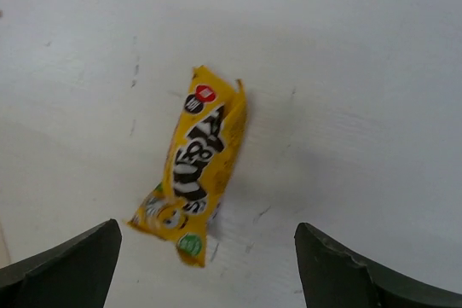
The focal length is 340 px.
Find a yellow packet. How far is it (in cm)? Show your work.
Location: (176, 212)
Edge pixels: (167, 239), (233, 88)
Size in pixels = √((233 - 167)² + (239 - 88)²) = 165 px
True size ≈ 9.9 cm
Distance from the camera = focal length · true size / size in pixels = 340 · 9.9 / 165 = 20.4 cm
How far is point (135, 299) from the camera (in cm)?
25.4
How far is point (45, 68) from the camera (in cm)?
23.4
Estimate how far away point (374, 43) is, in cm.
19.3
